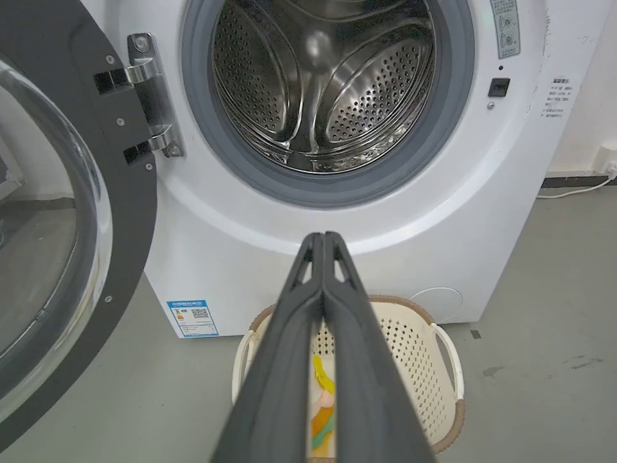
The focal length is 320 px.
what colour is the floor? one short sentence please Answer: the floor is grey.
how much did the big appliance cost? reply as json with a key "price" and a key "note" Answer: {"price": null, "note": "can't tell the price from the photo"}
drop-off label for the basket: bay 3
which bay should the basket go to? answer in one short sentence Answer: the basket should go to bay 3.
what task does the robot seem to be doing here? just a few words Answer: loading or unloading laundry
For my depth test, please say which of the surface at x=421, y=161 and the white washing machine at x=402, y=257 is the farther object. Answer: the white washing machine at x=402, y=257
